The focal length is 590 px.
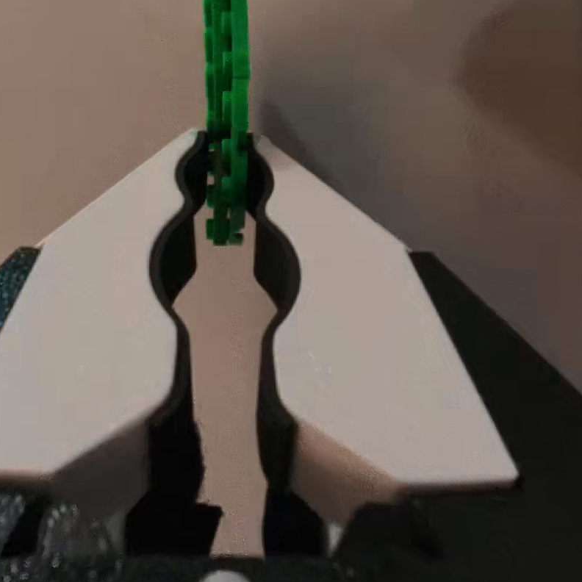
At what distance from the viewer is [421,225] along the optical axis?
0.167 meters

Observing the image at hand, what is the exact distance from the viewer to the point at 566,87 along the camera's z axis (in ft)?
0.518

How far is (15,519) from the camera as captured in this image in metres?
0.061

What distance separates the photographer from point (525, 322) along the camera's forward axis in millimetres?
162

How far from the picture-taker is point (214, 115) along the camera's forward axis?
0.396ft

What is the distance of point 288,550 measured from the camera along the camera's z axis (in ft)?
0.579

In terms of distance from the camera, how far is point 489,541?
0.066m

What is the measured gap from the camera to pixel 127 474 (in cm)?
7.2
